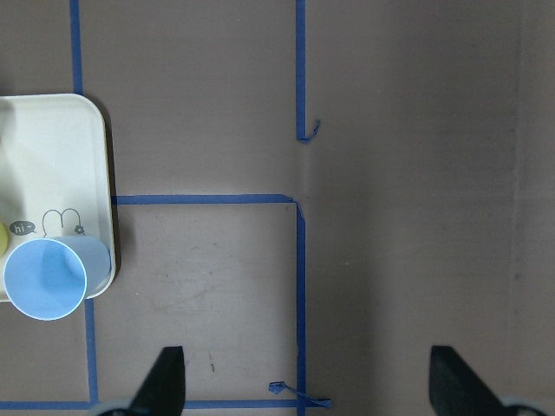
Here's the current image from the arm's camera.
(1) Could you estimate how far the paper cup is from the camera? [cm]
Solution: about 42.5 cm
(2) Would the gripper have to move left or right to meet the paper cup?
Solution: left
